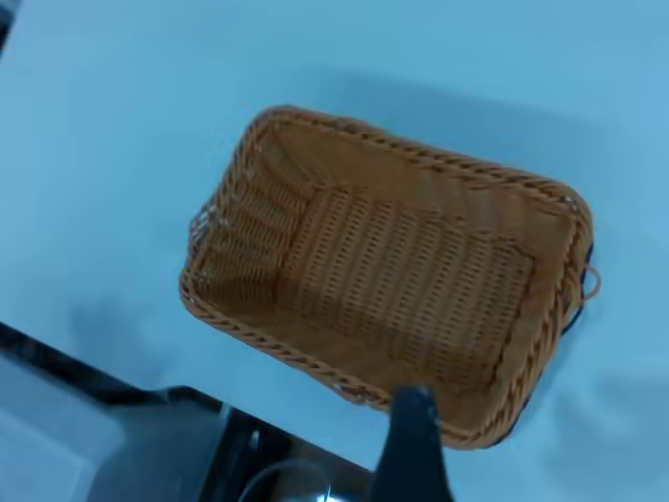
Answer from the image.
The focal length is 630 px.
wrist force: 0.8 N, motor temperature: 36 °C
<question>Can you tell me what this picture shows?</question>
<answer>An empty woven container sits on a pale, bluish surface, seen from above with parts of a dark gripper along the bottom edge.</answer>
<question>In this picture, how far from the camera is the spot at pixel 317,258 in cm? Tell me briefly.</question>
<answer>Roughly 64.1 cm.</answer>
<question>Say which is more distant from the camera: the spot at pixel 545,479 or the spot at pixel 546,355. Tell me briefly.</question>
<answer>I think the spot at pixel 545,479.</answer>
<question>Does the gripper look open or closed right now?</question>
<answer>I can't tell for certain, because only part of the gripper is in view.</answer>
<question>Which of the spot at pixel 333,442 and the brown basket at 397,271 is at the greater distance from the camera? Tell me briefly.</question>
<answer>The more distant is the brown basket at 397,271.</answer>
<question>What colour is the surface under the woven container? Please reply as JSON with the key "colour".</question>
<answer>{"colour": "light blue"}</answer>
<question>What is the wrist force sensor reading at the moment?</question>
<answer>The wrist force reading is 0.8 N.</answer>
